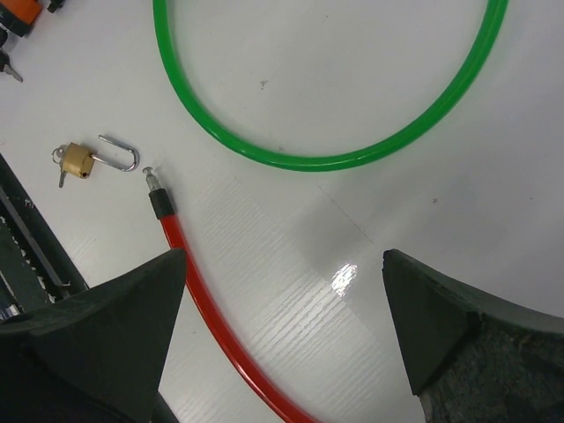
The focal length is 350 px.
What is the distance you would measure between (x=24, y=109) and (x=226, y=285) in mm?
315

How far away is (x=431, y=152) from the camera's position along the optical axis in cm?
25.8

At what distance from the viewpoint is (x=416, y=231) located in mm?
259

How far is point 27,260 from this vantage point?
375 mm

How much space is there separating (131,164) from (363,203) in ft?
0.736

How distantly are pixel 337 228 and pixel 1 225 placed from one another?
1.249 feet

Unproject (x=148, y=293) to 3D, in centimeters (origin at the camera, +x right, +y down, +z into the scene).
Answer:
(-4.4, 2.5, 11.0)

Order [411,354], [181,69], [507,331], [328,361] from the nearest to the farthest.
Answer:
[507,331], [411,354], [328,361], [181,69]

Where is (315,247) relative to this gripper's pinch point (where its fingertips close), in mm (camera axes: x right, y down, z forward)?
(26, 7, 131)

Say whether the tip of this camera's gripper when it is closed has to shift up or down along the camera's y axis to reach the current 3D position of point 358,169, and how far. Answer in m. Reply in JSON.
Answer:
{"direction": "up", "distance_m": 0.055}

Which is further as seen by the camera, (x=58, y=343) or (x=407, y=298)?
(x=407, y=298)

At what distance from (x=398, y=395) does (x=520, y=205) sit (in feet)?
0.537

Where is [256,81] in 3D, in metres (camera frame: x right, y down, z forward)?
(-0.025, -0.118, 0.302)

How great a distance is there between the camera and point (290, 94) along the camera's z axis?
11.50 inches

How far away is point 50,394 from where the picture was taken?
67 mm

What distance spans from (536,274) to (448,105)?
133 millimetres

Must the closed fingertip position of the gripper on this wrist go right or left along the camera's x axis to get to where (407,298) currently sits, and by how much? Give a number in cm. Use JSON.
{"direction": "right", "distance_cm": 4.3}

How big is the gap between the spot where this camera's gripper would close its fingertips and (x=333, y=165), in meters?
0.142

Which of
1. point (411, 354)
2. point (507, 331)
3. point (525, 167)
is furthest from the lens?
point (525, 167)

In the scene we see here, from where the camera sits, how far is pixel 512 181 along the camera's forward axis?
0.241 metres

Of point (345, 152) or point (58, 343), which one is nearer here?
point (58, 343)

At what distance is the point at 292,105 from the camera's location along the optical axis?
0.291 m

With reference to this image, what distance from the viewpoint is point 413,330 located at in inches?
4.51

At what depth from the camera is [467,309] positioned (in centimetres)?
8.2

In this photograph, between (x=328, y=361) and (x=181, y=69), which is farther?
(x=181, y=69)

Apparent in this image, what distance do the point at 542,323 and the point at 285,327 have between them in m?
0.232

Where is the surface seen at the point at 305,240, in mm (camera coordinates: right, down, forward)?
(17, 20, 283)
